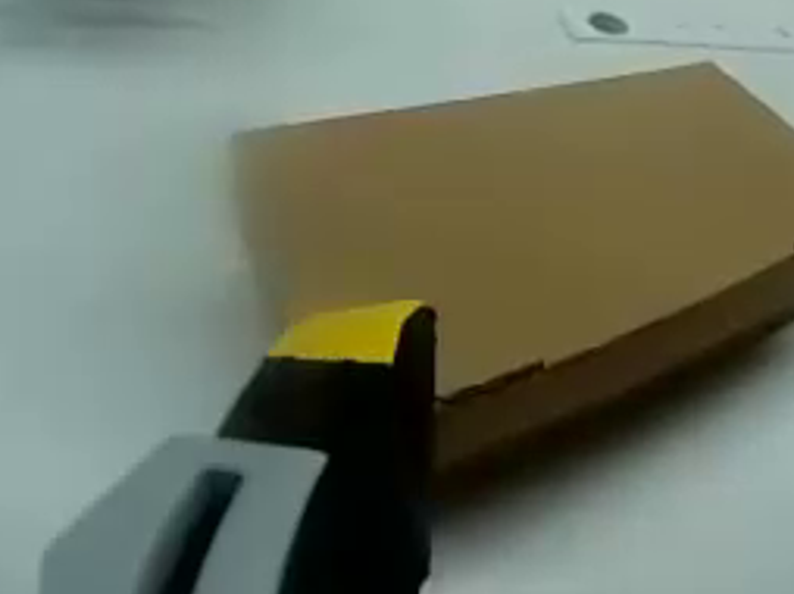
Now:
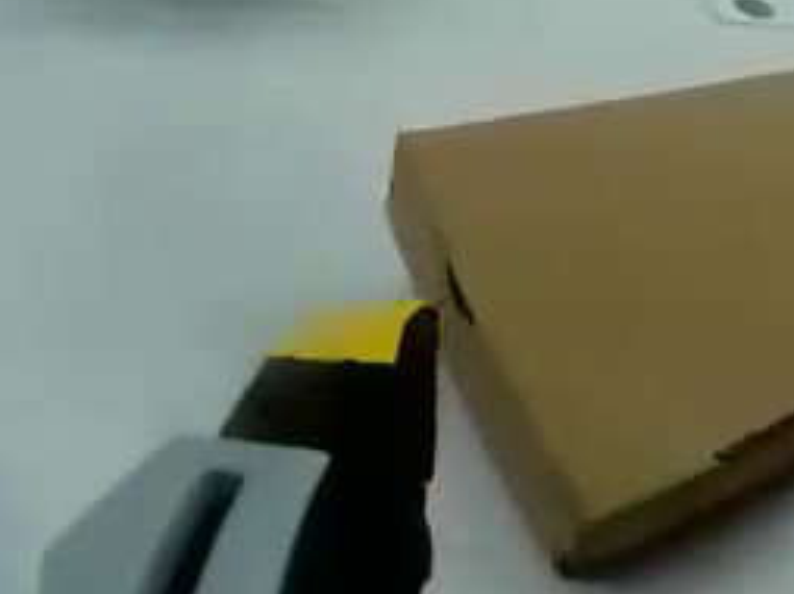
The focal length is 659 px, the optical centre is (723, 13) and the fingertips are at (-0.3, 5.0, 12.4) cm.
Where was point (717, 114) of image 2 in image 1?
[512, 117]
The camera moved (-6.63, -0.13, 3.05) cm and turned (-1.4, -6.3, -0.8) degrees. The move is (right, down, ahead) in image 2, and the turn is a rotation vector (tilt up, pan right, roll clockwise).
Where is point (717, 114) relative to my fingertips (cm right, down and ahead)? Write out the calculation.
Match in image 1: (512, 117)
Lens distortion: too large to triangulate
Depth: about 29.0 cm
Right of the camera = (x - centre x) * depth / focal length = (717 - 723) * 29.0 / 659 = -0.3 cm
Down from the camera = (y - centre y) * depth / focal length = (114 - 13) * 29.0 / 659 = 4.4 cm
Offset = (right, down, depth) - fingertips = (-0.3, 4.4, 29.0) - (-0.3, 5.0, 12.4) = (0.0, -0.6, 16.6) cm
Between the fingers? no
